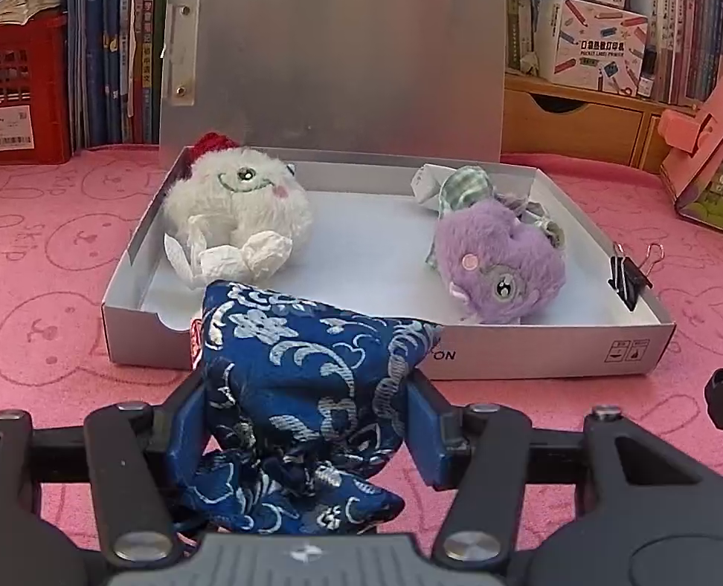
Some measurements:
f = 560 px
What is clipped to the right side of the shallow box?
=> a black binder clip
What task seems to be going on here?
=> The gripper seems to be moving a patterned fabric pouch into or out of a shallow box of soft toys.
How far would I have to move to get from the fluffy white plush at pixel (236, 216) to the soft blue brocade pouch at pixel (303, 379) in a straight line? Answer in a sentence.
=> They're about 20.7cm apart.
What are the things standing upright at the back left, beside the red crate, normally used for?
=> They are books, which are normally used for reading and learning.
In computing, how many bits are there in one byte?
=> eight bits
